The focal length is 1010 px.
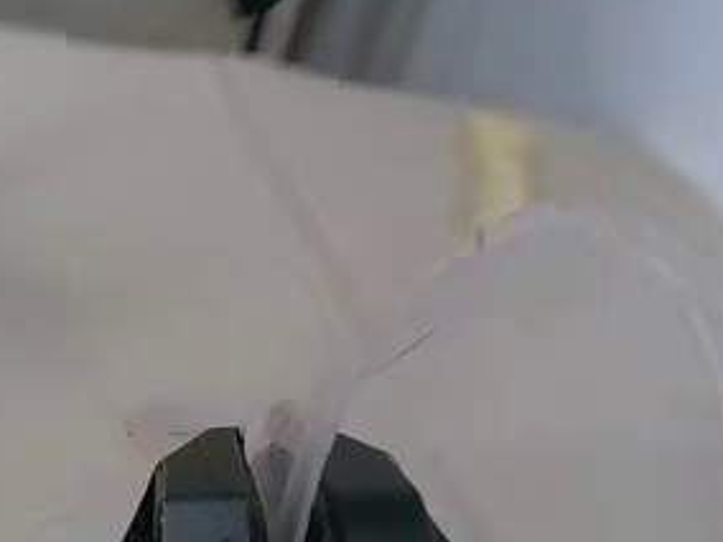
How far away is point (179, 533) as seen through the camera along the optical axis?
69 millimetres

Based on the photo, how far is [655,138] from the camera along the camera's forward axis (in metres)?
0.905

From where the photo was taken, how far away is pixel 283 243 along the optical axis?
531 millimetres

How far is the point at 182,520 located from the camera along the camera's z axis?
70 mm

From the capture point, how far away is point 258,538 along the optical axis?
0.229ft

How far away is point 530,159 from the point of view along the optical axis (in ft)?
2.461

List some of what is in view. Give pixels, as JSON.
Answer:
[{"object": "funnel", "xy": [561, 456]}]

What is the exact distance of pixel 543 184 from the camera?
73.6 cm

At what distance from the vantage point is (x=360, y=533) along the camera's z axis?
2.82 inches
